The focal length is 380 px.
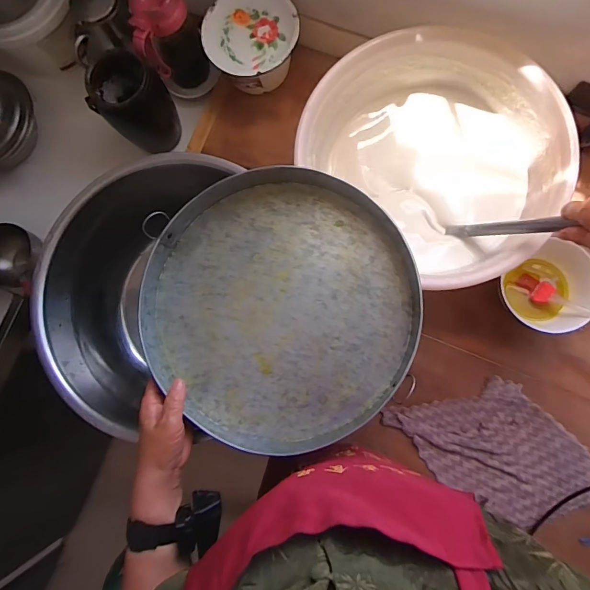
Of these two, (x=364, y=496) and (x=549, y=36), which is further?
(x=549, y=36)

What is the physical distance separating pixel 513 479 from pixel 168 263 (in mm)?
571

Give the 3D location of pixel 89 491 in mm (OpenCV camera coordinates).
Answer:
(-775, 742, 1448)

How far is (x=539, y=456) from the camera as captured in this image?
21.90 inches

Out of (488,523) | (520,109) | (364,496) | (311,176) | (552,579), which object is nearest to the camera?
(552,579)

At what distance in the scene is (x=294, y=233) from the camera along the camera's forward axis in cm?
48.4

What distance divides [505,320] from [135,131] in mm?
652

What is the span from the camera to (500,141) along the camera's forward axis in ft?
1.788

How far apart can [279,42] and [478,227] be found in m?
0.408

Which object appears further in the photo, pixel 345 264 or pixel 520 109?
pixel 520 109

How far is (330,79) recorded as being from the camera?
20.11 inches

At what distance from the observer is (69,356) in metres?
0.540

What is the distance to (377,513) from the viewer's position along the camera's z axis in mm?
278

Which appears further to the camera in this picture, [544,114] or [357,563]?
[544,114]

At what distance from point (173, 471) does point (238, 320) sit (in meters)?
0.183

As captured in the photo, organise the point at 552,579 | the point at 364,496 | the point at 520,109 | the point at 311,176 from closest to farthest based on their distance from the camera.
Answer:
1. the point at 552,579
2. the point at 364,496
3. the point at 311,176
4. the point at 520,109

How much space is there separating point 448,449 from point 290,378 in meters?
0.280

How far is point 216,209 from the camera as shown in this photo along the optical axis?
49.8 centimetres

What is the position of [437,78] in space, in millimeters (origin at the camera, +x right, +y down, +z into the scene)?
(216, -326, 579)

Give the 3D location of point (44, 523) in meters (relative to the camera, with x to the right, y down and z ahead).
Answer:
(-0.800, 0.731, 1.227)

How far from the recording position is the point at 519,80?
1.673ft

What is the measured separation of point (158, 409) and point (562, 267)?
56.6cm

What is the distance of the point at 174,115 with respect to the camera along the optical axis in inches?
26.34
